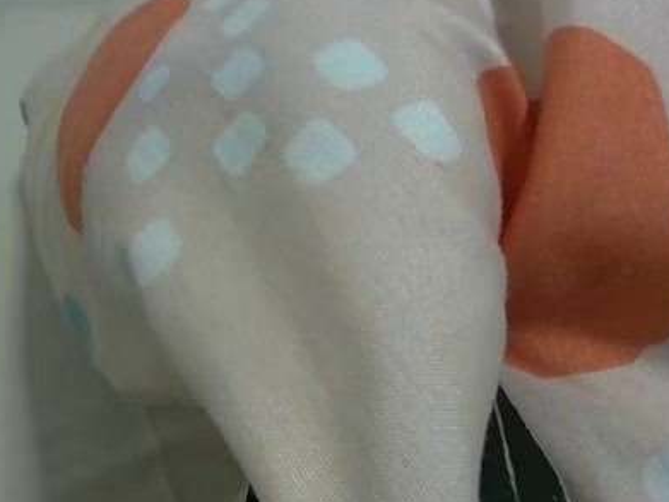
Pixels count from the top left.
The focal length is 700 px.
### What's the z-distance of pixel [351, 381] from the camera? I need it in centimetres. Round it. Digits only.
6

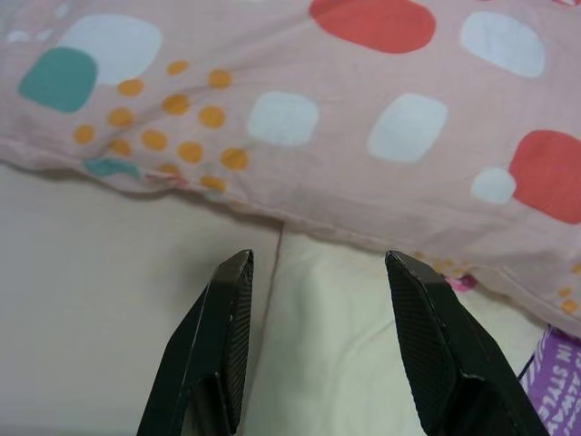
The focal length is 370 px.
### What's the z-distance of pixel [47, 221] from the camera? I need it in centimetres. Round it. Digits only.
30

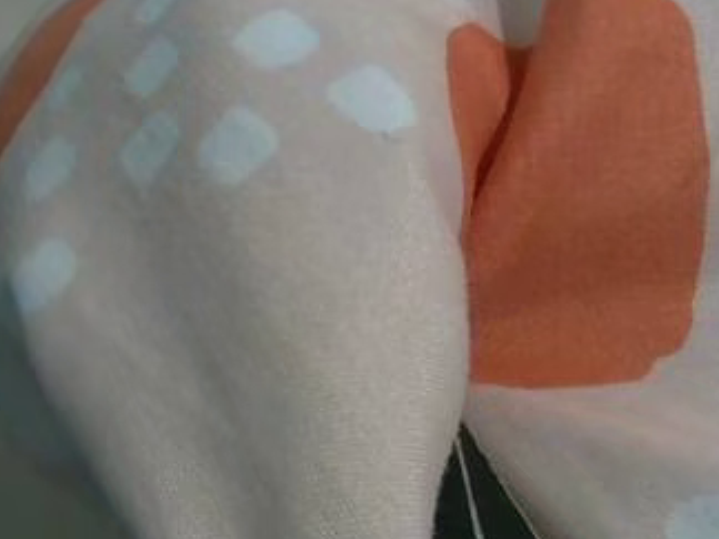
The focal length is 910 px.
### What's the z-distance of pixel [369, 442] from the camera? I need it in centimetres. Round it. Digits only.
7

